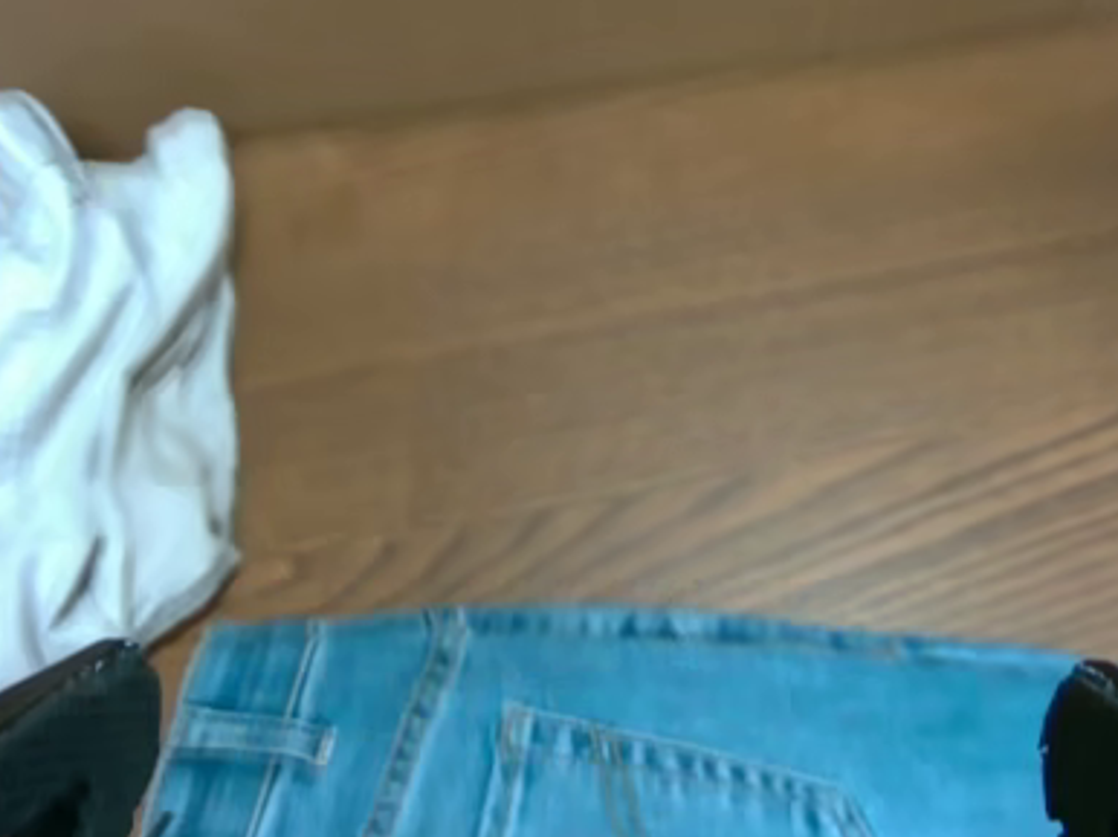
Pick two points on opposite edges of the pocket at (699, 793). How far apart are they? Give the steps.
Real size: about 11.5 cm
Edges: (488, 793), (847, 793)
Apparent size = 847 - 488 = 359 px
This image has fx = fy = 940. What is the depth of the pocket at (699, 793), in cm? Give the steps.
Depth = focal length * real size / apparent size = 940 * 11.5 / 359 = 30.1 cm
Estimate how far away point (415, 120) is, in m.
0.525
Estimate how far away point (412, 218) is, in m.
0.480
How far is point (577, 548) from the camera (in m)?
0.372
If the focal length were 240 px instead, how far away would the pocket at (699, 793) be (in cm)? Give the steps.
Depth = focal length * real size / apparent size = 240 * 11.5 / 359 = 7.7 cm
